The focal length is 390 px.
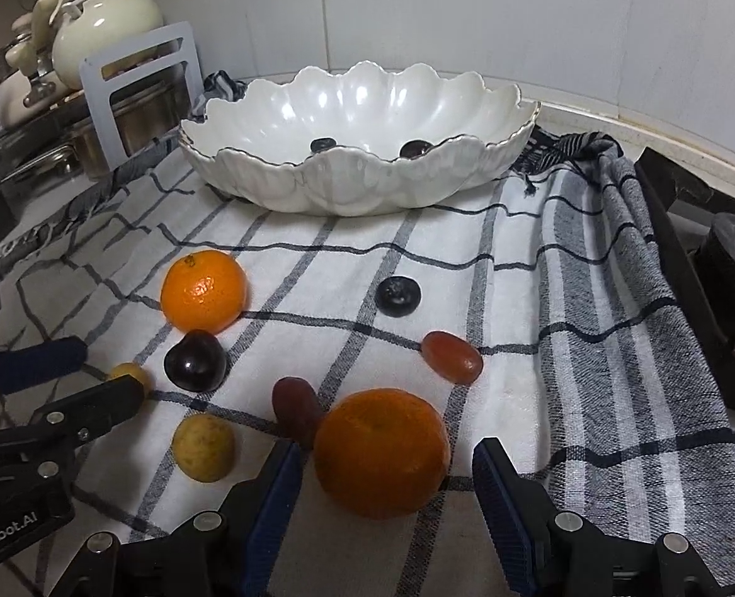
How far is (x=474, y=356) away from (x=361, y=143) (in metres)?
0.268

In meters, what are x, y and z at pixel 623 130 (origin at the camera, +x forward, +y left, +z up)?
(0.336, -0.279, 0.198)

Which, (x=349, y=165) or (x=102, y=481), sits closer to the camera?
(x=102, y=481)

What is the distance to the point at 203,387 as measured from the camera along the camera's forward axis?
16.0 centimetres

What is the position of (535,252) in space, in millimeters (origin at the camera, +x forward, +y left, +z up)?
(228, -105, 31)

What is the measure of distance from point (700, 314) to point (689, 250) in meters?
0.147

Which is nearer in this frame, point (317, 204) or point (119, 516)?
point (119, 516)

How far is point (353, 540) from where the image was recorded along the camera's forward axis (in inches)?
4.64

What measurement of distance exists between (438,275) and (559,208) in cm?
10.9

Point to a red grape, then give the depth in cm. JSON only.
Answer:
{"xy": [297, 409], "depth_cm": 14.5}

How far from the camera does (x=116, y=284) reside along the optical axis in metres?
0.233

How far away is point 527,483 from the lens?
0.083 meters

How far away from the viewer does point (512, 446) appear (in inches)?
5.49

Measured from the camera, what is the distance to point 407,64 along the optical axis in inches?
15.63

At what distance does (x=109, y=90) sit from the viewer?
1.036 ft

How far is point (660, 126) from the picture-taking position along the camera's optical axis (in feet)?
1.056

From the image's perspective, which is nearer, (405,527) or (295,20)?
(405,527)

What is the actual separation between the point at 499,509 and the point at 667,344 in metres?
0.111
